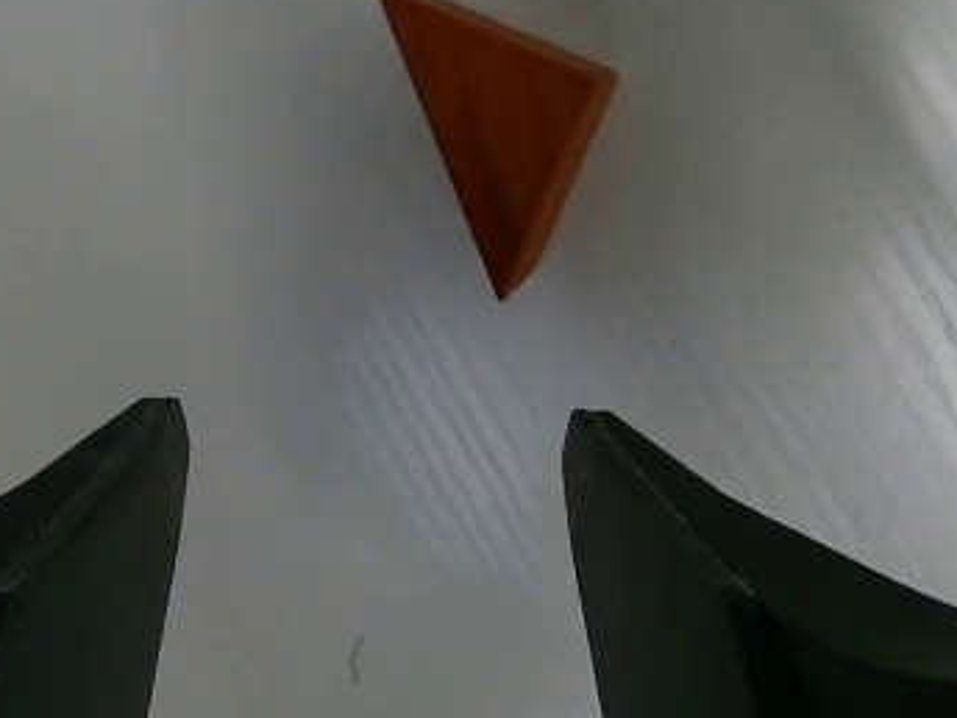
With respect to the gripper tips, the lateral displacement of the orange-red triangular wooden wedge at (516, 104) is 0.025 m right.
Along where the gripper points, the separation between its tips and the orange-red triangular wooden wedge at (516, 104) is 0.060 m.
